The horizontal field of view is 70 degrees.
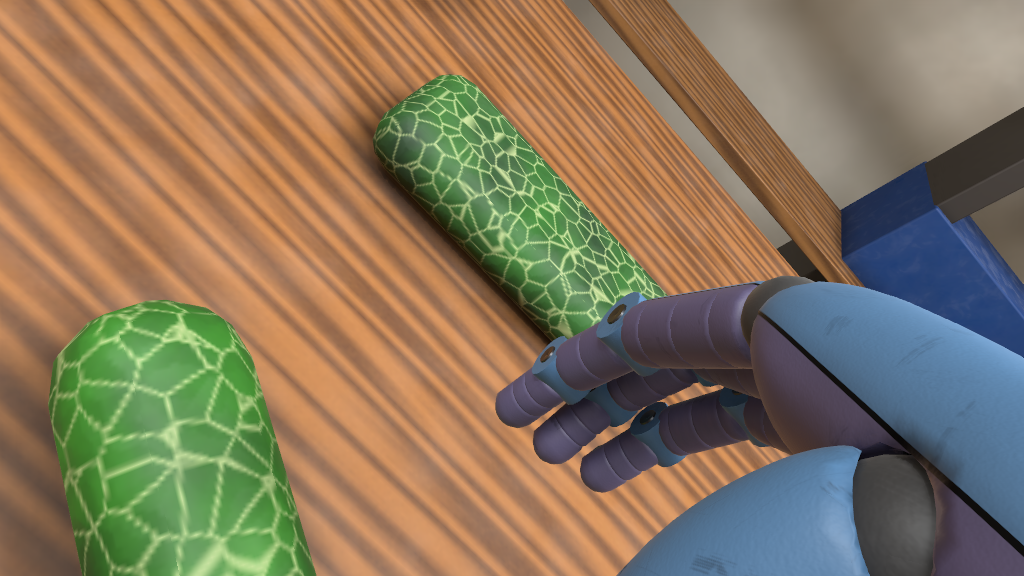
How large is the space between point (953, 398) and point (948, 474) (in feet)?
0.035

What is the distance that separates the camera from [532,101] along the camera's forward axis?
65.5 centimetres

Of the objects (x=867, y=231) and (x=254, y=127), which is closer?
(x=254, y=127)

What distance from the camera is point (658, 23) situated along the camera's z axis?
4.536ft

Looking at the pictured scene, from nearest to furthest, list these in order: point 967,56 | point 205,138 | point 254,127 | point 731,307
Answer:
1. point 731,307
2. point 205,138
3. point 254,127
4. point 967,56

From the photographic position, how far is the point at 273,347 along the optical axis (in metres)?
0.360

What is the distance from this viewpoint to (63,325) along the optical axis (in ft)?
0.985

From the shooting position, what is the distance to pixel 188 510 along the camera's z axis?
0.764 ft

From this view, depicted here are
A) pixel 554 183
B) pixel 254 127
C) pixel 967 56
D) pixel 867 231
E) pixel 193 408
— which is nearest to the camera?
pixel 193 408

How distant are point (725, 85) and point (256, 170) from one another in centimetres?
126.3

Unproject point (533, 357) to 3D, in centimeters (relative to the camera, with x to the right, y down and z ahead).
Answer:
(1.4, 4.7, 48.7)

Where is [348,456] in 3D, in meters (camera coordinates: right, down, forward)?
(-0.081, 0.083, 0.359)

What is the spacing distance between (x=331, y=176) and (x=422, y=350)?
12.1 centimetres

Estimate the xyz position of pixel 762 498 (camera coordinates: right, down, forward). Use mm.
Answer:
(29, 24, 84)

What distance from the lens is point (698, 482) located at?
0.544 m

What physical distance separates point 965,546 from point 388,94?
49.7 cm

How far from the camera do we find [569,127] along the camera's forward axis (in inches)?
26.72

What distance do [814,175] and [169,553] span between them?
6.276 feet

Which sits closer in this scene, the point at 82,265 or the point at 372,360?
the point at 82,265

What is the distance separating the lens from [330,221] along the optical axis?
16.74 inches

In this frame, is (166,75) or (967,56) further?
(967,56)

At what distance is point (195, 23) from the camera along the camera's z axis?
42.9 centimetres

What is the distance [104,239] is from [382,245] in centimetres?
15.6
